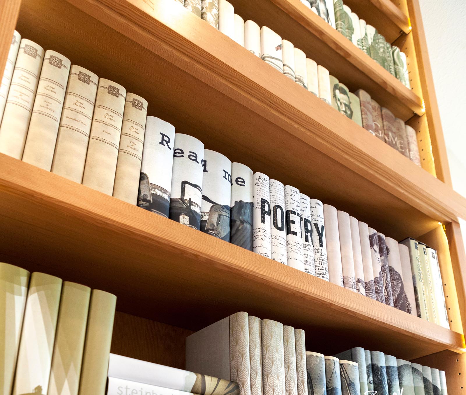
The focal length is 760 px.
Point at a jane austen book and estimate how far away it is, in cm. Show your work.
Location: (47, 111)
Edge pixels: (37, 165), (57, 52)
Size in the image = sqrt((57 - 37)**2 + (165 - 52)**2) = 115 px
Physical size ~ 20.5 cm
Depth = focal length * physical size / size in the image = 760 * 20.5 / 115 = 135.5 cm
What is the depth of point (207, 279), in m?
1.54
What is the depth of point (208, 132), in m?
1.80
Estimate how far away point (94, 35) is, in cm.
153.6
